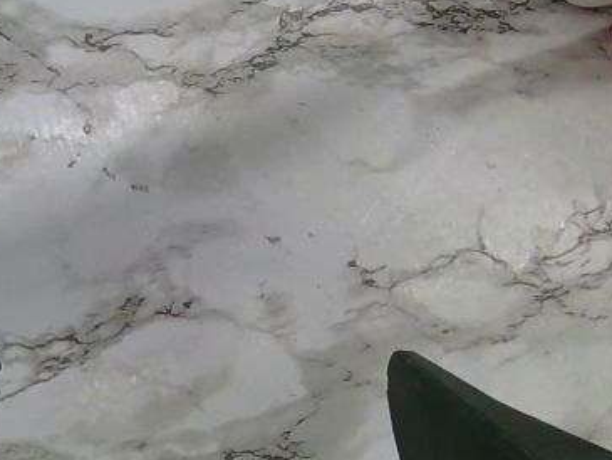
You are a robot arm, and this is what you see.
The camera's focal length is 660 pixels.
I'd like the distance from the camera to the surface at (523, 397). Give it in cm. It's roughly 28.6 cm from the lens.
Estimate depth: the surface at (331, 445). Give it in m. Close to 0.270 m.
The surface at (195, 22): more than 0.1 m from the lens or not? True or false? true
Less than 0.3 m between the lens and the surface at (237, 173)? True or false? true
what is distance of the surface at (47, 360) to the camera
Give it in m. That's 0.241 m.
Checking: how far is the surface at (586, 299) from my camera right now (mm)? It's roughly 287 mm from the lens.
